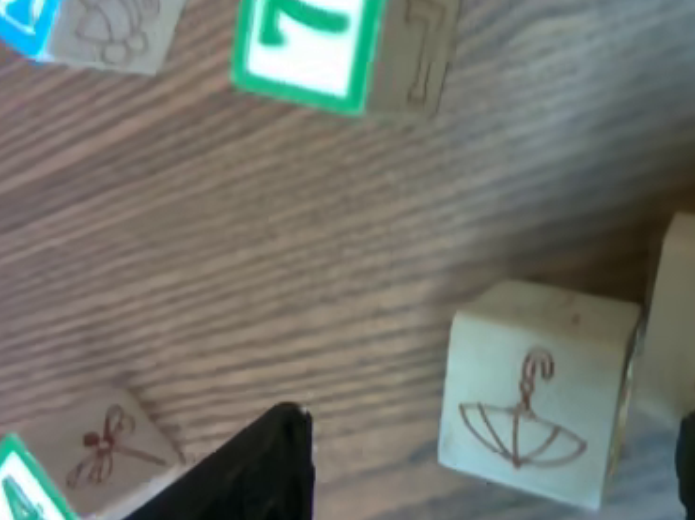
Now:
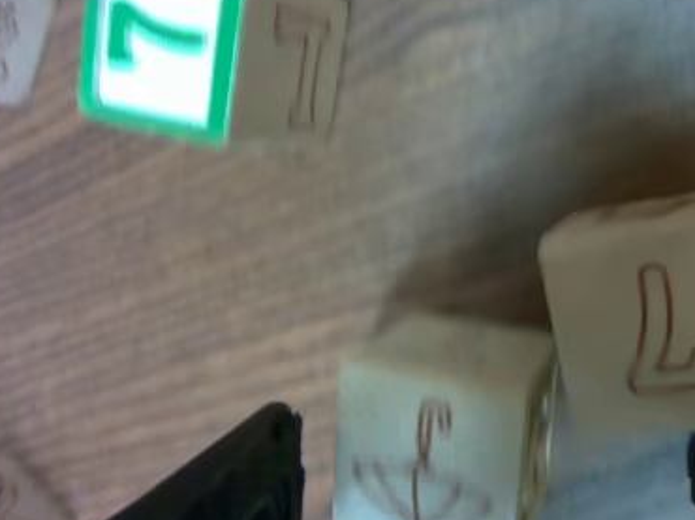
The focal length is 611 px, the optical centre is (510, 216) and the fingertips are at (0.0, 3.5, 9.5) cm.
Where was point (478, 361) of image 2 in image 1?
[574, 322]
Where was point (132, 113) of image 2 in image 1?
[280, 87]
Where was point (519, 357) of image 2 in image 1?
[613, 321]
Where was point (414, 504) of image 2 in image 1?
[513, 443]
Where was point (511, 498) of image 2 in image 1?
[604, 443]
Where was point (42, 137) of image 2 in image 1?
[170, 104]
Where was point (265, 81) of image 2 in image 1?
[395, 62]
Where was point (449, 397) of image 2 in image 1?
[551, 350]
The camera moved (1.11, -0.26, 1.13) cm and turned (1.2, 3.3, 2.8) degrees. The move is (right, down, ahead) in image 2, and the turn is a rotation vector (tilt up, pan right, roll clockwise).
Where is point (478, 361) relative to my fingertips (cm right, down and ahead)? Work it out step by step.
Same point in image 1: (574, 322)
Lens distortion: small
Corrected for the turn = (574, 322) rotated by (-1.2, -3.3, -2.8) degrees = (544, 332)
Parallax in x = 544 - 478 = 66 px
Pixels from centre = 544 - 510 = 34 px
Depth = (focal length * move right - pixels from centre * move ahead) / parallax = (611 * 1.11 - 34 * 1.13) / 66 = (678.21 - 38.42) / 66 = 639.79 / 66 = 9.7 cm
Right of the camera = (x - centre x) * depth / focal length = (478 - 510) * 9.7 / 611 = -0.5 cm
Down from the camera = (y - centre y) * depth / focal length = (361 - 216) * 9.7 / 611 = 2.3 cm
From the fingertips = (right, down, depth) - fingertips = (-0.5, 2.3, 9.7) - (0.0, 3.5, 9.5) = (-0.5, -1.2, 0.2) cm
Between the fingers? maybe
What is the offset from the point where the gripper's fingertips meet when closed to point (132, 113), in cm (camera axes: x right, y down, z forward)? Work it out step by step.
Same point in image 1: (280, 87)
Lens distortion: small
Corrected for the turn = (280, 87) rotated by (-1.2, -3.3, -2.8) degrees = (234, 110)
Parallax in x = 234 - 132 = 102 px
Pixels from centre = 234 - 510 = -276 px
Depth = (focal length * move right - pixels from centre * move ahead) / parallax = (611 * 1.11 - (-276) * 1.13) / 102 = (678.21 - (-311.88)) / 102 = 990.09 / 102 = 9.7 cm
Right of the camera = (x - centre x) * depth / focal length = (132 - 510) * 9.7 / 611 = -6.0 cm
Down from the camera = (y - centre y) * depth / focal length = (113 - 216) * 9.7 / 611 = -1.6 cm
From the fingertips = (right, down, depth) - fingertips = (-6.0, -1.6, 9.7) - (0.0, 3.5, 9.5) = (-6.0, -5.1, 0.2) cm
Between the fingers? no
